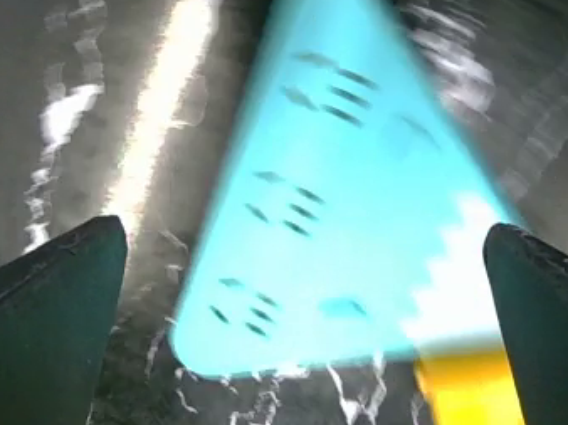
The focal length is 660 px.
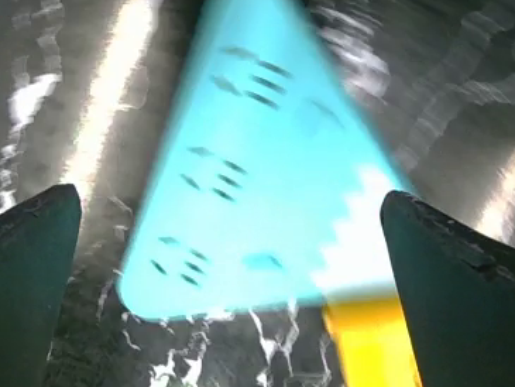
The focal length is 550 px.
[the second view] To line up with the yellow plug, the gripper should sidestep right.
